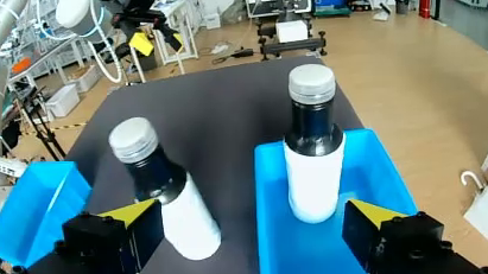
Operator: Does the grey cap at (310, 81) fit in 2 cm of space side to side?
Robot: No.
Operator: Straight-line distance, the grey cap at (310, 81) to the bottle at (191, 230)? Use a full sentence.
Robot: Going straight from the grey cap at (310, 81) to the bottle at (191, 230) covers 19.6 cm.
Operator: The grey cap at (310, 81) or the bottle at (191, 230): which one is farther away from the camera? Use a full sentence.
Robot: Between the grey cap at (310, 81) and the bottle at (191, 230), the more distant from the lens is the bottle.
